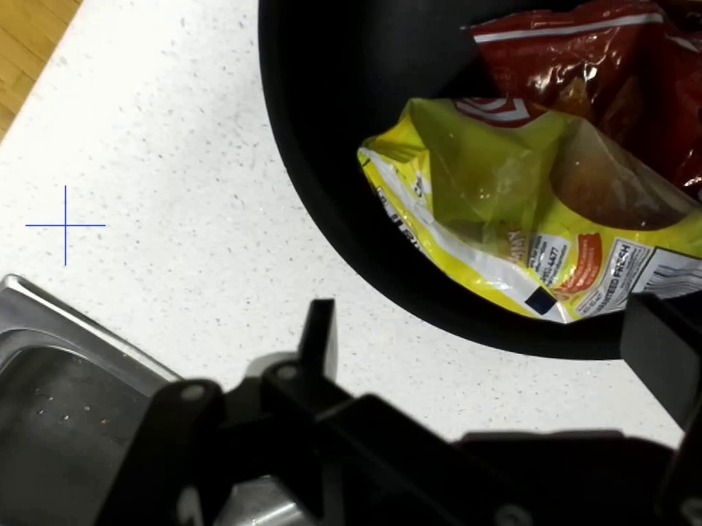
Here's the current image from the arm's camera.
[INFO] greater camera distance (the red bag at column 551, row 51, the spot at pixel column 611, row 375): the spot at pixel column 611, row 375
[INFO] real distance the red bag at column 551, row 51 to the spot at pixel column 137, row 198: 9.6 inches
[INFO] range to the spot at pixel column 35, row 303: 15.5 inches
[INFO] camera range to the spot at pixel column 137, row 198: 13.0 inches
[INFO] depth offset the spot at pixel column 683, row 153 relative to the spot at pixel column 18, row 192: -5.2 inches
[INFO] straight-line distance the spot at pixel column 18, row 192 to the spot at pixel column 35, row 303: 3.6 inches
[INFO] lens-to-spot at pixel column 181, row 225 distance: 13.2 inches
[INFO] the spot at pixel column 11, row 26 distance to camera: 43.4 inches
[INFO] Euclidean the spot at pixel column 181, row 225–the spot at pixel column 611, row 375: 11.5 inches
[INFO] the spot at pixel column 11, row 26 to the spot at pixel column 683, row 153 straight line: 50.2 inches
